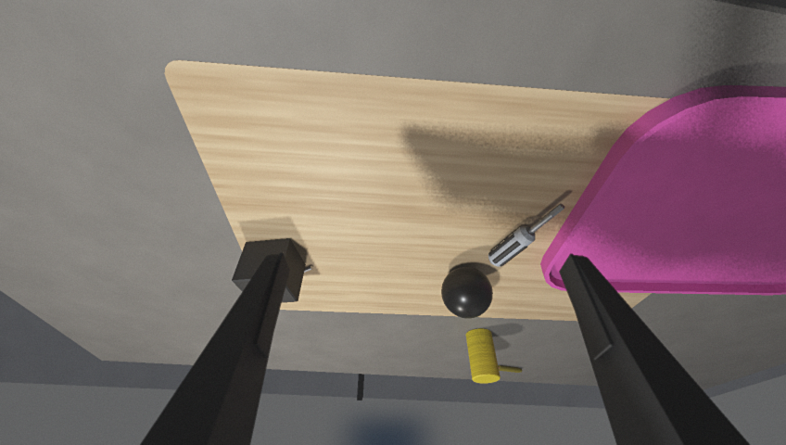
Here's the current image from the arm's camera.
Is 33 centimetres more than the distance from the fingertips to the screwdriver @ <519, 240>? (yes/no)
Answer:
yes
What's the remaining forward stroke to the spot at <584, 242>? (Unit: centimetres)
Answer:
11.5 centimetres or so.
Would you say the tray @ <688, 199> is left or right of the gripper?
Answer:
That's right.
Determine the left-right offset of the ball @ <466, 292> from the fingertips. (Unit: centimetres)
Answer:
About 5.1 centimetres right.
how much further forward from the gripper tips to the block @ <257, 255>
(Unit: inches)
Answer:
Around 4.0 inches to go.
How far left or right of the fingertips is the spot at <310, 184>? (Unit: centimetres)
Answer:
I'd say 6.9 centimetres left.
